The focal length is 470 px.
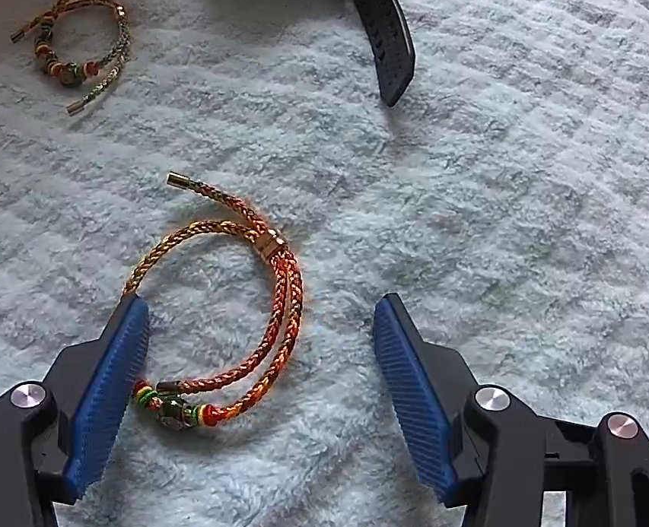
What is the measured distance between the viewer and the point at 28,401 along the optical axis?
68mm

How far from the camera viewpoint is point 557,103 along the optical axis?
0.166m

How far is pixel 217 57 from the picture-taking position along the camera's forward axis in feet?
0.525

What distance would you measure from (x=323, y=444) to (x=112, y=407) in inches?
2.07

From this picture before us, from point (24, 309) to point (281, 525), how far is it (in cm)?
9.4

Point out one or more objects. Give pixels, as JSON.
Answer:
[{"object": "bracelet", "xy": [227, 326]}]

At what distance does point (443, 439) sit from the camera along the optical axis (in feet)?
0.249

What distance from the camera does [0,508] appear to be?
47 mm

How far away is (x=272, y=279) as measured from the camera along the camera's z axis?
128mm

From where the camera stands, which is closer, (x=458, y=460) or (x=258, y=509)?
(x=458, y=460)

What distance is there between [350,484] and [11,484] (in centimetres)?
8.0

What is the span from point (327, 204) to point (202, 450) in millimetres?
78

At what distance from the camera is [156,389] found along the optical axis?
0.113 m

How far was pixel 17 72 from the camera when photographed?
6.04 inches

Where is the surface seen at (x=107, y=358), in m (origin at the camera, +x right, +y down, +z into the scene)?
(-0.044, 0.021, 0.089)

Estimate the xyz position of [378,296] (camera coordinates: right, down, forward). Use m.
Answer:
(0.015, 0.009, 0.129)

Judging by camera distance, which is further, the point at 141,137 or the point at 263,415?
the point at 141,137

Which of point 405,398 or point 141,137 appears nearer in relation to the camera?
point 405,398
